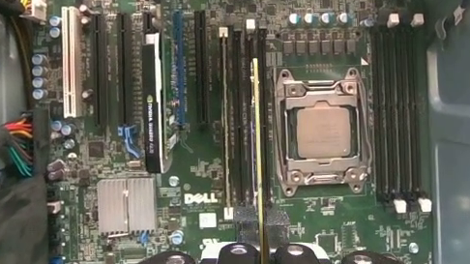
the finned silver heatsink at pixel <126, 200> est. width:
4.5 centimeters
